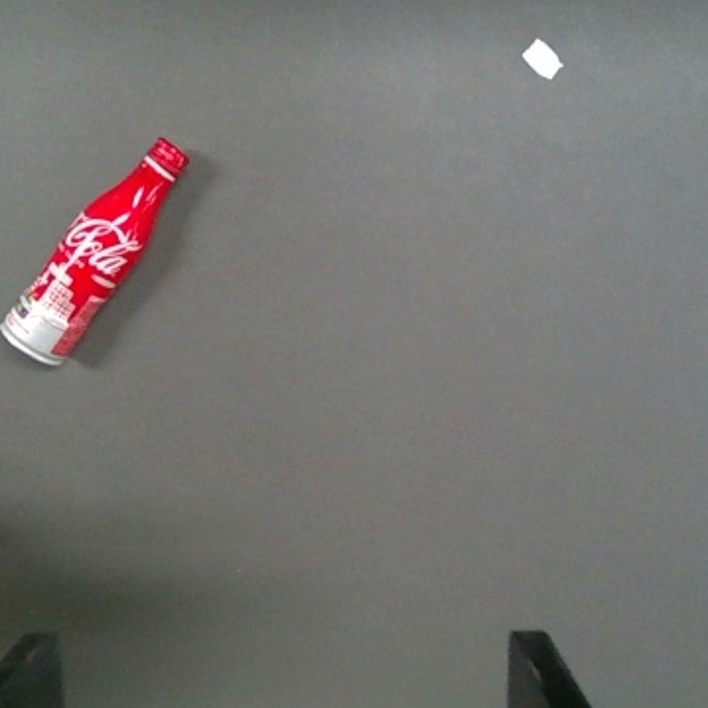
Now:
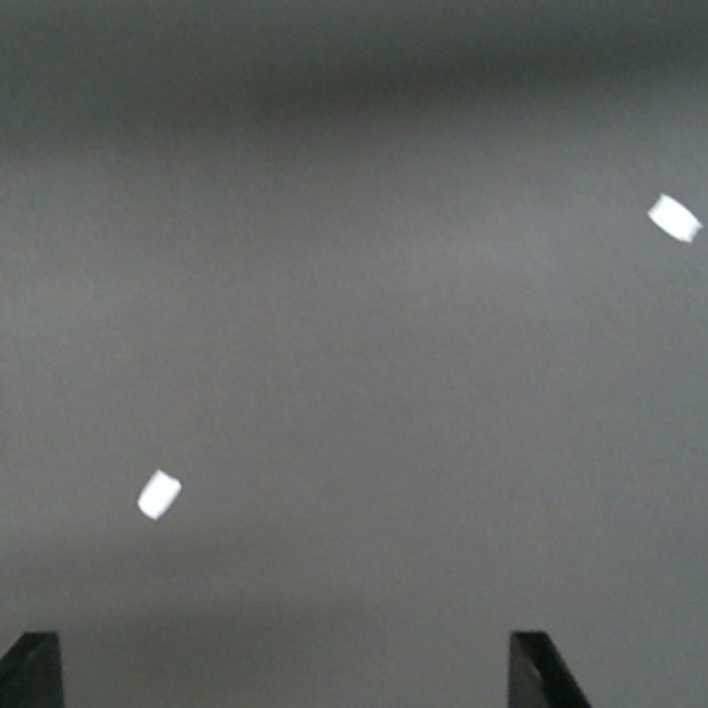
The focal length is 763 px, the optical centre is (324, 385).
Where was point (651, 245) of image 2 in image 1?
[522, 79]
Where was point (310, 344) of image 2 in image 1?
[229, 127]
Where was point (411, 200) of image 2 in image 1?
[328, 12]
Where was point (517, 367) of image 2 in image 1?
[399, 169]
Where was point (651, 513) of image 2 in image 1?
[493, 304]
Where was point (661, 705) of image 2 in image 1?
[481, 461]
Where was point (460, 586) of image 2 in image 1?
[332, 347]
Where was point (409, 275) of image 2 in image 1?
[319, 77]
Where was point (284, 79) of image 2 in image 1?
out of view
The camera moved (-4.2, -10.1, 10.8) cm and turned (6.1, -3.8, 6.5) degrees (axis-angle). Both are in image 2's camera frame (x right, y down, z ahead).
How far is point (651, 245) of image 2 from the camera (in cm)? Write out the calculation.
Match in image 1: (522, 79)
Lens distortion: small
Without the rotation = (522, 79) rotated by (-6.1, 3.8, -6.5) degrees = (537, 143)
Shift in x = 537 − 651 = -114 px
Pixels from centre = 537 − 324 = 213 px
Depth = (focal length × move right − pixels from centre × move ahead) ÷ shift = (763 × (-4.2) − 213 × 10.8) ÷ (-114) = (-3204.6 − 2300.4) ÷ (-114) = -5505 ÷ (-114) = 48.3 cm
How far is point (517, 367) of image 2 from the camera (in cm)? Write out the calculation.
Match in image 1: (399, 169)
Lens distortion: small
Without the rotation = (399, 169) rotated by (-6.1, 3.8, -6.5) degrees = (428, 243)
Shift in y = 243 − 367 = -124 px
Pixels from centre = 243 − 385 = -142 px
Depth = (focal length × move down − pixels from centre × move ahead) ÷ shift = (763 × (-10.1) − (-142) × 10.8) ÷ (-124) = (-7706.3 − (-1533.6)) ÷ (-124) = -6172.7 ÷ (-124) = 49.8 cm
